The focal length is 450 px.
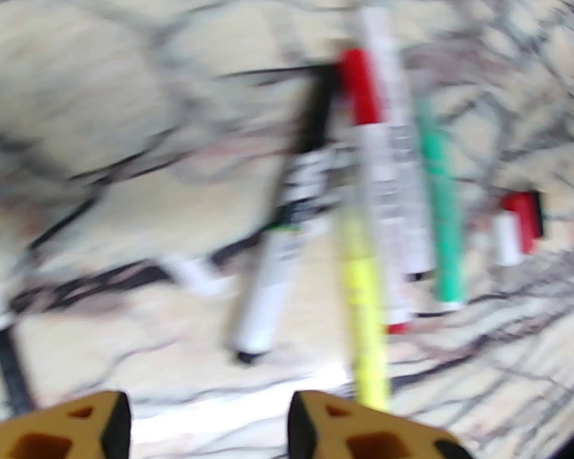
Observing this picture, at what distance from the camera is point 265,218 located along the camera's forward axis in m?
0.206

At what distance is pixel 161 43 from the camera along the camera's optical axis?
18.6 centimetres

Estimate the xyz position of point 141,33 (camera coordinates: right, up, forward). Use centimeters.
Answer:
(-6.5, 9.0, 18.3)

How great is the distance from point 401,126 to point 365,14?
0.060 meters

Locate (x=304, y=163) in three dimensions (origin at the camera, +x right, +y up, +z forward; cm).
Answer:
(0.8, 2.9, 19.7)

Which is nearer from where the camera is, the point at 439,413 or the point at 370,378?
the point at 370,378

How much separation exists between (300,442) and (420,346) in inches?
6.90

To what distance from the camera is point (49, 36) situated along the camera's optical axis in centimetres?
16.8

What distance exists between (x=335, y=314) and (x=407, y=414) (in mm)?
89

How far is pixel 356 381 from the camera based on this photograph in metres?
0.227

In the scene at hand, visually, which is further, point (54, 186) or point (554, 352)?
point (554, 352)

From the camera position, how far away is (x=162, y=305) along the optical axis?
0.192 meters

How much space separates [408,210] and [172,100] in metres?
0.125

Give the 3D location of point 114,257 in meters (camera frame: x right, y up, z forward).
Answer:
(-0.075, -0.013, 0.184)

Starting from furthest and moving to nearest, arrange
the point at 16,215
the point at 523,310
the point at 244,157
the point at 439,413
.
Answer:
the point at 523,310 → the point at 439,413 → the point at 244,157 → the point at 16,215

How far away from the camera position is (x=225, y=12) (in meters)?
0.195

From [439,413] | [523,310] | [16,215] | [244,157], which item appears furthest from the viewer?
[523,310]

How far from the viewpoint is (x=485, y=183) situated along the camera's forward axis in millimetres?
253

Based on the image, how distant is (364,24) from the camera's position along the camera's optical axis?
209mm

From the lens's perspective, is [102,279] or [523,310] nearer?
[102,279]

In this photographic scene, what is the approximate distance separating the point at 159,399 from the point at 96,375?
0.104 feet

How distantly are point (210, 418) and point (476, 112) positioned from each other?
0.229 meters

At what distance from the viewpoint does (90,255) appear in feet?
0.593
